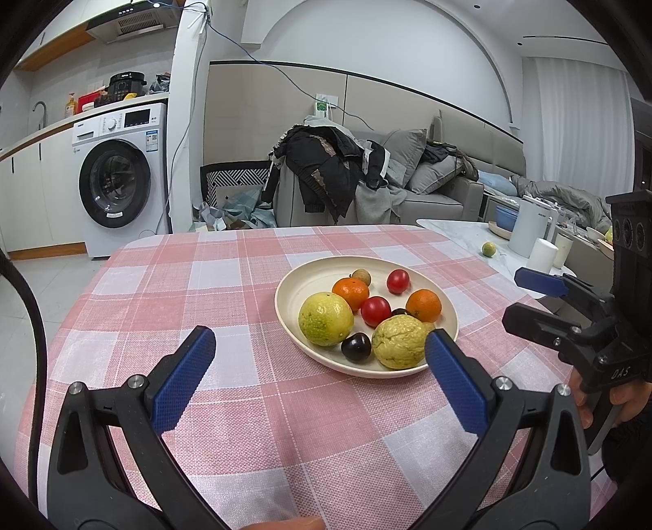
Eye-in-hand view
In the real scene, pixel column 265, row 152 and pixel column 386, row 466 are separated by 72 inches, point to point.
The distance between the lens and pixel column 331, row 90 is 62 inches.
In terms of distance to the camera, between pixel column 386, row 466 and pixel column 190, row 139 the larger belongs to pixel column 190, row 139.
Pixel column 318, row 108 has a depth from the camera of 62 inches.
Depth-wise, of pixel column 132, row 220 and pixel column 327, row 451, the nearer is pixel column 327, row 451.
Relative to the camera, pixel column 265, row 152 sits at a depth of 65 inches.
A string stretched from pixel column 327, row 451 to pixel column 331, row 90 would measure 78 inches.
Measured point to point, pixel column 318, row 108 and pixel column 190, row 139 are 38 inches apart.
